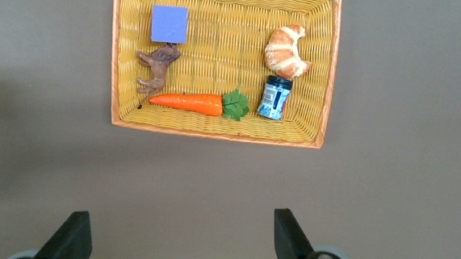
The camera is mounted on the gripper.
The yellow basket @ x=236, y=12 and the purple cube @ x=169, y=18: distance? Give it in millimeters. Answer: 135 millimetres
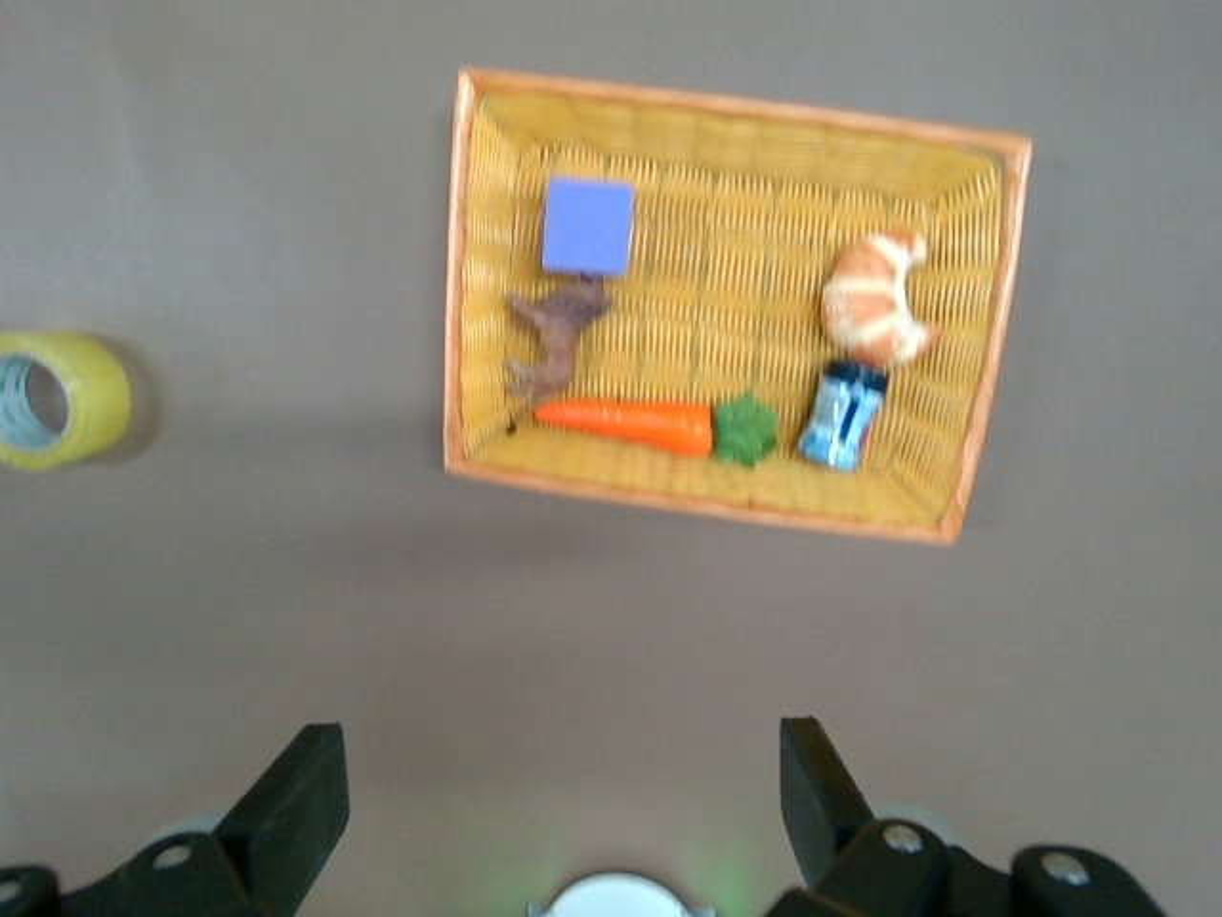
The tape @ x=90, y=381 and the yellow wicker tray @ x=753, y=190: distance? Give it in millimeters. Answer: 538 millimetres
